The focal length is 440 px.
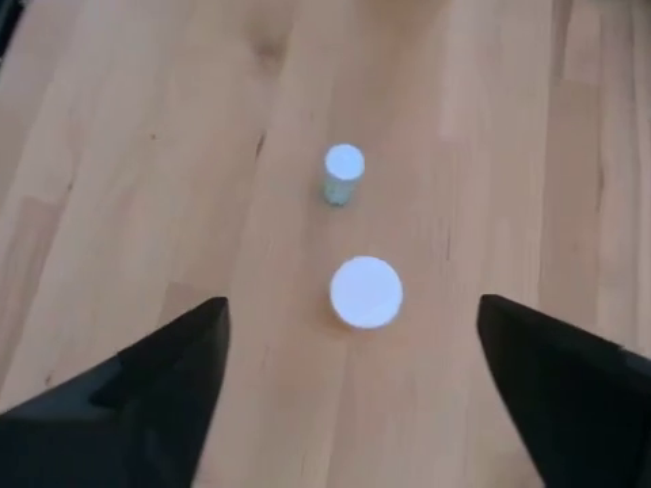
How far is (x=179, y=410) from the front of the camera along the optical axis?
7.5 centimetres

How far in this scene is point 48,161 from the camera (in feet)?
1.15

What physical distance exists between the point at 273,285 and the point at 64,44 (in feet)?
0.93

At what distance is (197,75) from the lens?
0.38 metres

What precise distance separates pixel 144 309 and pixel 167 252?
0.150 feet

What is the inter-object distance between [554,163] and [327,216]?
0.20 meters

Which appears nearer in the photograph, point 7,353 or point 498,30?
point 7,353

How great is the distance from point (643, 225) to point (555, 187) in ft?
0.26

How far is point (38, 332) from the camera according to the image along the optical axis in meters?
0.32

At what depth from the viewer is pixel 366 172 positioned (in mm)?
364

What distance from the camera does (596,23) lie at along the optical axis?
41.5 centimetres

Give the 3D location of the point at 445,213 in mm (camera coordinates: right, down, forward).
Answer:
(97, -25, 359)

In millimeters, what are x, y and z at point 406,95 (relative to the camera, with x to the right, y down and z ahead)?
(70, -130, 384)

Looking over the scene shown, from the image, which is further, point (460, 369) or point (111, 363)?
point (460, 369)

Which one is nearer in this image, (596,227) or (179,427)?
(179,427)

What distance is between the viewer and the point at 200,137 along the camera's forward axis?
1.188 feet

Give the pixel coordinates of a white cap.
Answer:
(365, 290)

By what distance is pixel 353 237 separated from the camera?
34.9cm
